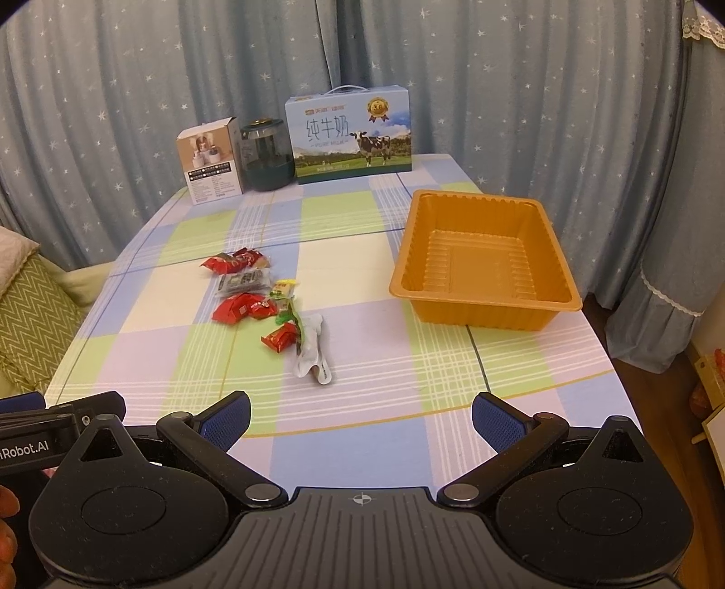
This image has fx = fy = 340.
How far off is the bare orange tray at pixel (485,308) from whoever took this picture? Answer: 13.8 in.
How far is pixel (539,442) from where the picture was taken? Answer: 2.8 in.
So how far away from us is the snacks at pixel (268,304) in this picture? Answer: 17.2 in.
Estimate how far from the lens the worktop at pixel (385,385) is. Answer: 13.7 in.
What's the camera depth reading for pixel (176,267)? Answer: 21.6 in.
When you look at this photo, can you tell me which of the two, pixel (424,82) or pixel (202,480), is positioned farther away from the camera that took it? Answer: Pixel (424,82).
